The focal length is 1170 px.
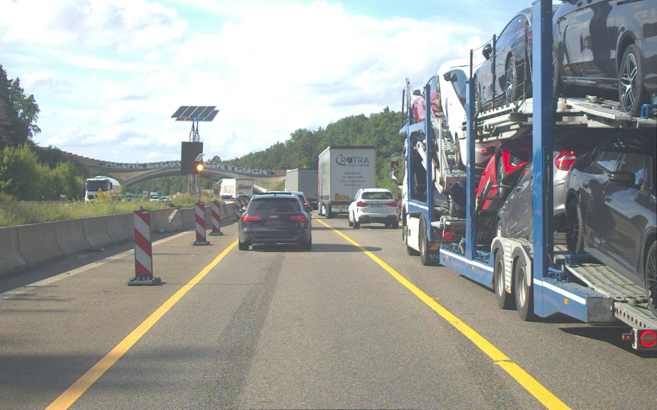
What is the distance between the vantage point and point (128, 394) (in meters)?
8.74

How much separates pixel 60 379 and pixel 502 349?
4.21 m

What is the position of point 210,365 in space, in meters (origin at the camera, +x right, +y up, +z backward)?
(-1.01, -1.43, -10.20)

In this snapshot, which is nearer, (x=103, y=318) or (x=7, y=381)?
(x=7, y=381)

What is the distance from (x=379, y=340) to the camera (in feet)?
39.1

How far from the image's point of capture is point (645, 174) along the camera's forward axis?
1068 cm

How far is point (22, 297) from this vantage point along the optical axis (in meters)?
16.7

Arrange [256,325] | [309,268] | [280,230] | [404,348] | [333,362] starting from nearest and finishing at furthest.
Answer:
[333,362]
[404,348]
[256,325]
[309,268]
[280,230]

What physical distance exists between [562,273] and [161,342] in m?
4.07

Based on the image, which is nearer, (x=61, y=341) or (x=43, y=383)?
(x=43, y=383)

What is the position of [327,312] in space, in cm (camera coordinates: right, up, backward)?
(2, -138, -1454)

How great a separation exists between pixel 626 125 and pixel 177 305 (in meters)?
7.39

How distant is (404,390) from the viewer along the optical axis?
895 centimetres

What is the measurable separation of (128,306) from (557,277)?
597cm

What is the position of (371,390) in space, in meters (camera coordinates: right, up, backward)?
(0.35, -1.44, -8.92)

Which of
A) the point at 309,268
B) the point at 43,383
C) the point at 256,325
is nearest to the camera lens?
the point at 43,383

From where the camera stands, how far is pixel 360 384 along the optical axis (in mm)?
9193

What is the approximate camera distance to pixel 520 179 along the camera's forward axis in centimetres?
1647

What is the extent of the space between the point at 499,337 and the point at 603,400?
3.61m

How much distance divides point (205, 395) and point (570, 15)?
5710 mm

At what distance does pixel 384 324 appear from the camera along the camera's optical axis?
1324 centimetres

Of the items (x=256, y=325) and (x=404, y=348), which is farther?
(x=256, y=325)

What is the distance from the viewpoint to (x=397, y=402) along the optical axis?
8392 millimetres
